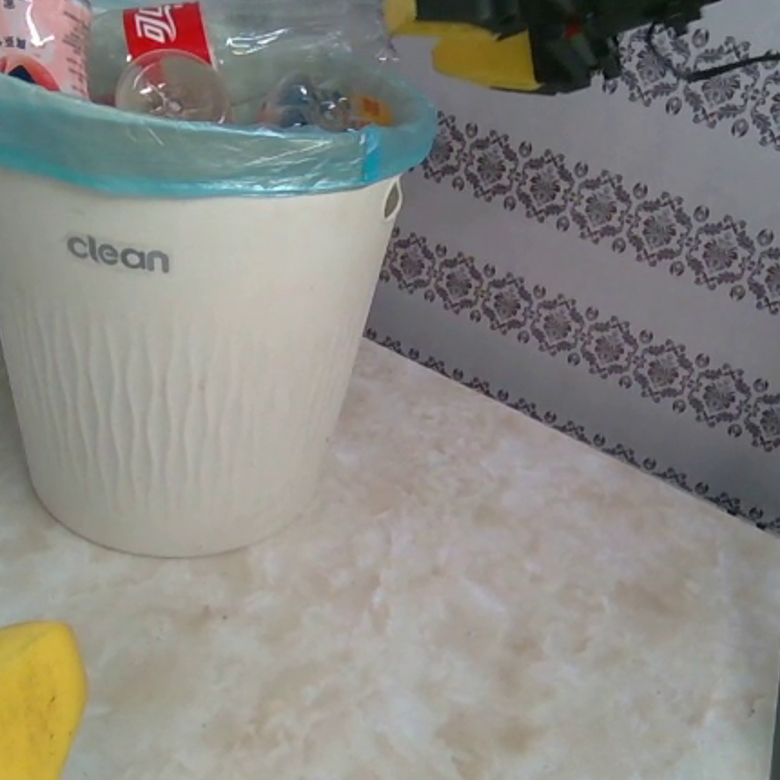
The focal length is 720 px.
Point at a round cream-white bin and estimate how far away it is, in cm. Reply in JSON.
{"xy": [184, 274], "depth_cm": 35.6}
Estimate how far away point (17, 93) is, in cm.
31.2
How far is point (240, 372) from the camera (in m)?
0.402
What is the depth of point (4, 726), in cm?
7.8
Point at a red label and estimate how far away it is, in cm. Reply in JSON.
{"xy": [167, 26], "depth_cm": 41.3}
